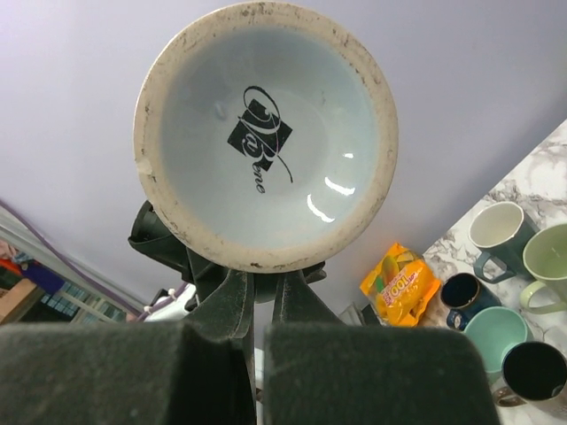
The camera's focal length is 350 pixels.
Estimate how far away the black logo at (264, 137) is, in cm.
11.4
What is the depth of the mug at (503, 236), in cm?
53.4
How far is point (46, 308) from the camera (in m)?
2.671
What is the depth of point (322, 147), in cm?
11.7
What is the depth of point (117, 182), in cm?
69.1
